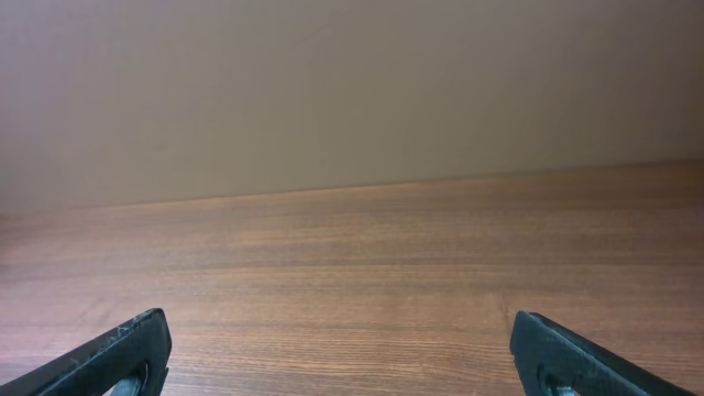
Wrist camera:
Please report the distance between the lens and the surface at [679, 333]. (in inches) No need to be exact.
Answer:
11in
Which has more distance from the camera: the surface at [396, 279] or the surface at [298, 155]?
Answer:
The surface at [298, 155]
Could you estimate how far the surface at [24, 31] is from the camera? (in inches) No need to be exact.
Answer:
23in
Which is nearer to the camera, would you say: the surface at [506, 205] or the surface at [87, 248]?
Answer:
The surface at [506, 205]
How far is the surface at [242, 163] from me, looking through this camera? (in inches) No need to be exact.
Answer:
25in
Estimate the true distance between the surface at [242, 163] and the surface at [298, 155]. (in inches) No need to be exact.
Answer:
4in
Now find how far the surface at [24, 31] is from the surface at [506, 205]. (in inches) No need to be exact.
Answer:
32in
